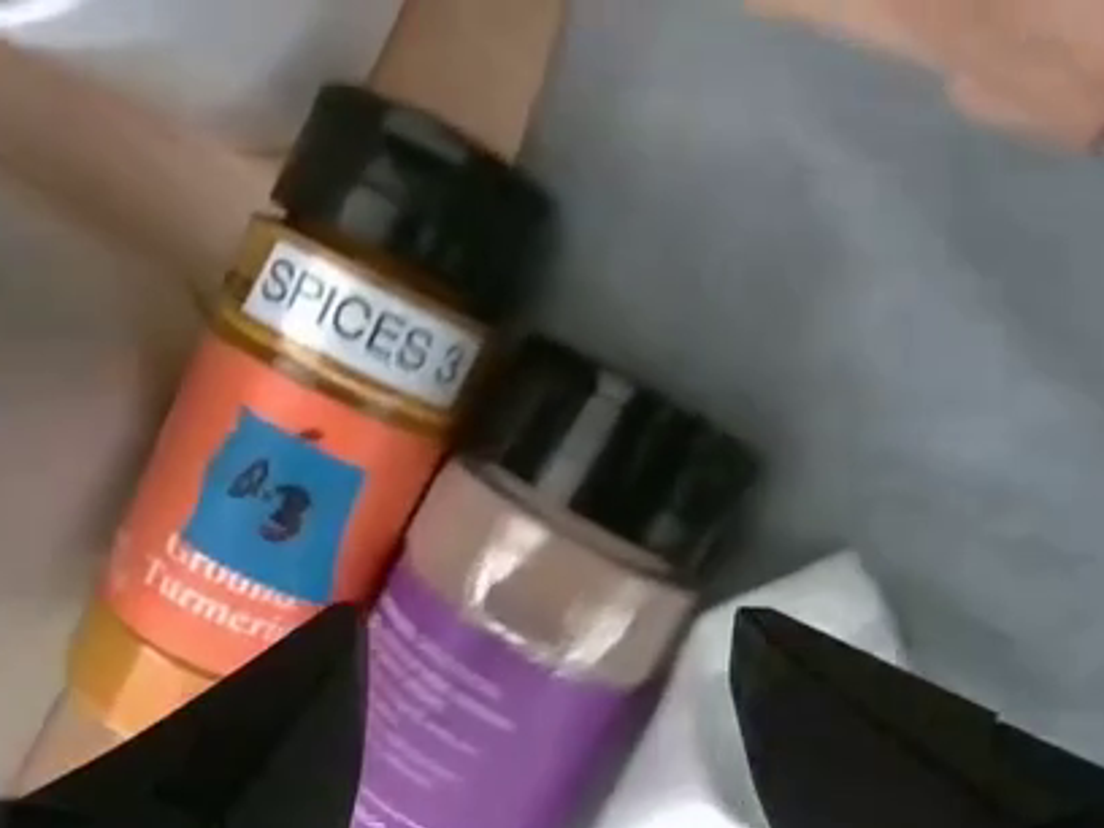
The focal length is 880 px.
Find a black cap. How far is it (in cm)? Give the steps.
Position in the image: (391, 177)
Edges: (301, 134), (536, 262)
Span in pixels = √((536 - 301)² + (262 - 134)²) = 268 px
True span ≈ 4.2 cm
Distance = focal length × true span / span in pixels = 880 × 4.2 / 268 = 13.8 cm
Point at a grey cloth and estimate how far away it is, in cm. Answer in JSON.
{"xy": [986, 320], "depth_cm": 13.5}
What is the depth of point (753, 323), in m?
0.15
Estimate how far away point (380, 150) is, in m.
0.13
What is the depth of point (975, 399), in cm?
13.7
